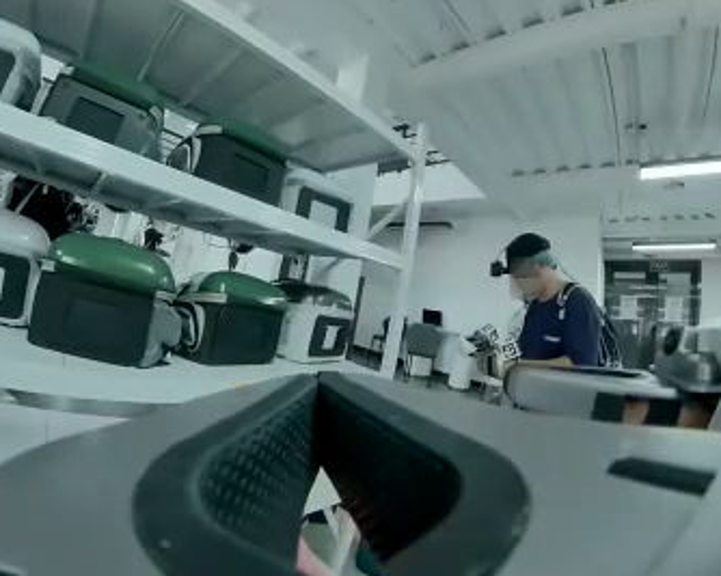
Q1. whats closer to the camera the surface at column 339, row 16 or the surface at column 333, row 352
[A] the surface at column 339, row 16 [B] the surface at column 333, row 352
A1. B

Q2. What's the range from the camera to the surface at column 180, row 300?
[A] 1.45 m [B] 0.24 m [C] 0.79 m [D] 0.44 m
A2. C

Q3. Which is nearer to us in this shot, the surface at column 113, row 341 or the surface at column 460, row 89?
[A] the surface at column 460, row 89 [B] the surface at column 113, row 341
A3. B

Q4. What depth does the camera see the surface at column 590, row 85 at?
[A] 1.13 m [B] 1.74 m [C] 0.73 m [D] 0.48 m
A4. B

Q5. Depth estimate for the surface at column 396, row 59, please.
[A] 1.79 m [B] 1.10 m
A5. A

